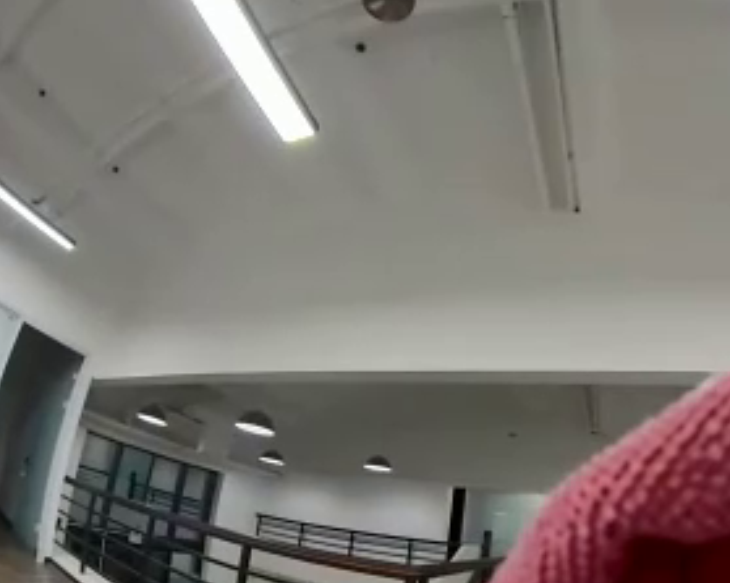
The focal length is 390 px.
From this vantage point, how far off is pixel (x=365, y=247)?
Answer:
I'd say 330.3 centimeters.
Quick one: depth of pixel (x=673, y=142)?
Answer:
187.0 centimeters, roughly.
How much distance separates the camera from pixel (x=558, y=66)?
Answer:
Its depth is about 185.3 centimeters.
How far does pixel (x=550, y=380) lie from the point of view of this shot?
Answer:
200.9 centimeters from the camera.
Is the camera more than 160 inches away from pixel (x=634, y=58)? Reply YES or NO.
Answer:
NO
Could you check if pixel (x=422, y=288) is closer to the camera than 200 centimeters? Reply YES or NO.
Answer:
NO
